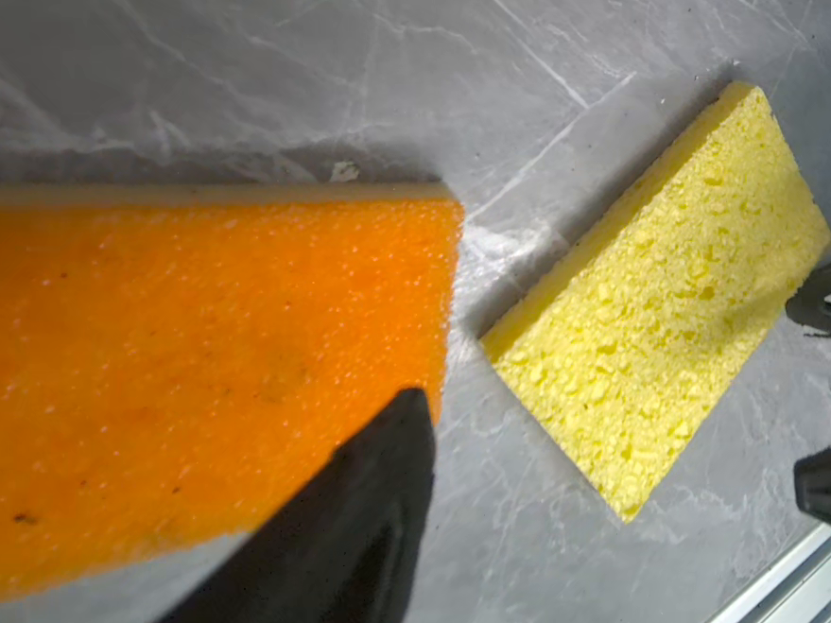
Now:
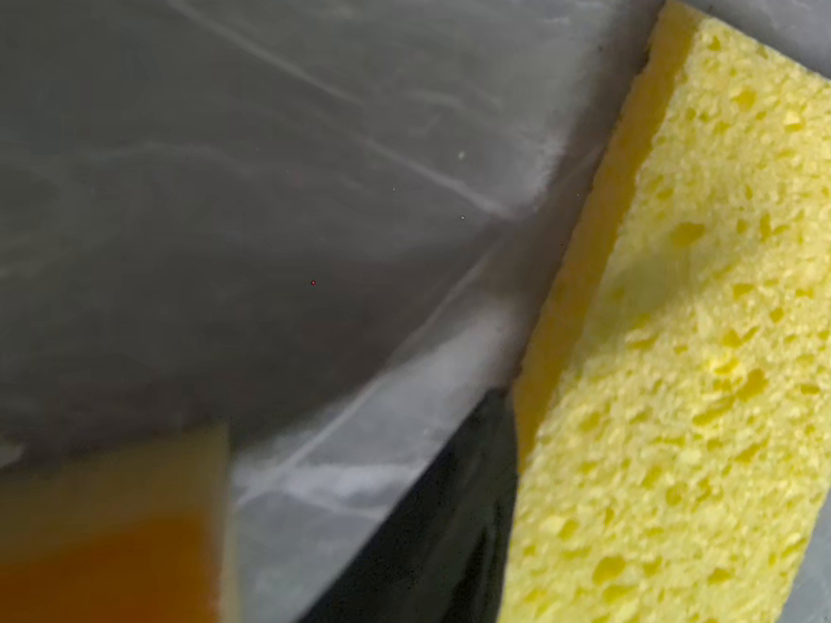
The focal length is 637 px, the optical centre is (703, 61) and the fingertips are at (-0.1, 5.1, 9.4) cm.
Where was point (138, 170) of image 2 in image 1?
[431, 39]
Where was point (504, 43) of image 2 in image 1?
[591, 9]
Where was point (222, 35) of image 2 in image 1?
out of view
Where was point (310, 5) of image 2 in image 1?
out of view
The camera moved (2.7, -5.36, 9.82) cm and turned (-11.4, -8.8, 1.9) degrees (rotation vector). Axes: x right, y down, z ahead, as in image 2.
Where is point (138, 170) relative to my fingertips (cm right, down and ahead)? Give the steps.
Same point in image 1: (431, 39)
Lens distortion: small
With the camera's turn undone = (431, 39) rotated by (11.4, 8.8, -1.9) degrees = (533, -79)
Disparity in x = 533 - 138 = 395 px
Pixels from centre = 533 - 703 = -170 px
Depth = (focal length * move right - pixels from centre * move ahead) / disparity = (637 * 2.7 - (-170) * 9.82) / 395 = (1719.9 - (-1669.4)) / 395 = 3389.3 / 395 = 8.6 cm
Right of the camera = (x - centre x) * depth / focal length = (138 - 703) * 8.6 / 637 = -7.6 cm
Down from the camera = (y - centre y) * depth / focal length = (170 - 61) * 8.6 / 637 = 1.5 cm
Offset = (right, down, depth) - fingertips = (-7.6, 1.5, 8.6) - (-0.1, 5.1, 9.4) = (-7.5, -3.6, -0.8) cm
If I closed now, would that point be between the fingertips? no
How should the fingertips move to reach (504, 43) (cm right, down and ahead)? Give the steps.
Same point in image 1: (591, 9)
Lens distortion: small
With the camera's turn undone = (591, 9) rotated by (11.4, 8.8, -1.9) degrees = (684, -119)
Disparity in x = 684 - 504 = 180 px
Pixels from centre = 684 - 703 = -19 px
Depth = (focal length * move right - pixels from centre * move ahead) / disparity = (637 * 2.7 - (-19) * 9.82) / 180 = (1719.9 - (-186.58)) / 180 = 1906.48 / 180 = 10.6 cm
Right of the camera = (x - centre x) * depth / focal length = (504 - 703) * 10.6 / 637 = -3.3 cm
Down from the camera = (y - centre y) * depth / focal length = (43 - 61) * 10.6 / 637 = -0.3 cm
Offset = (right, down, depth) - fingertips = (-3.3, -0.3, 10.6) - (-0.1, 5.1, 9.4) = (-3.2, -5.4, 1.2) cm
If I closed now, would that point be between the fingertips? no
